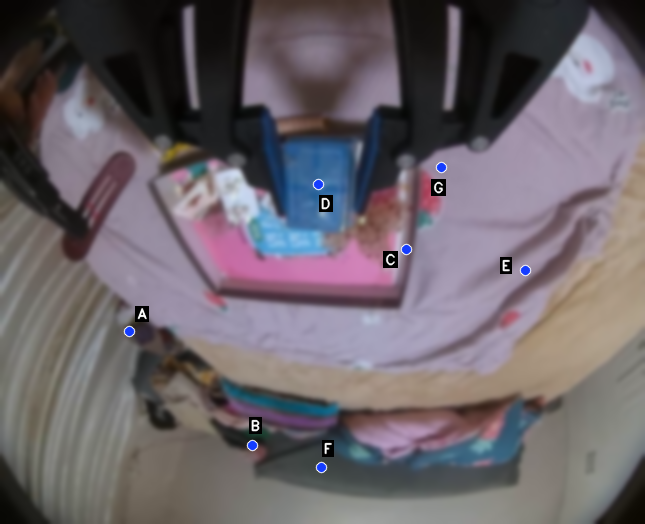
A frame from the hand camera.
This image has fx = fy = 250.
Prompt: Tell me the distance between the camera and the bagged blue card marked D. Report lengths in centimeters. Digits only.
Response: 9.9

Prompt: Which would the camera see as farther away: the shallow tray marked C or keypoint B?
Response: keypoint B

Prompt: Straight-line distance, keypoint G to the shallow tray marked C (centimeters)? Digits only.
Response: 10.0

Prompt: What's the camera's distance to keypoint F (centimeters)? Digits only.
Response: 142.6

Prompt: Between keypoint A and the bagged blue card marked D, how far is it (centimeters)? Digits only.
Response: 182.2

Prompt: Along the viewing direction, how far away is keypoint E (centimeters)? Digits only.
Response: 24.9

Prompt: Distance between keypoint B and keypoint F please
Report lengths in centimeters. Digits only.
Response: 54.3

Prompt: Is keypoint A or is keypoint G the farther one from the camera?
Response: keypoint A

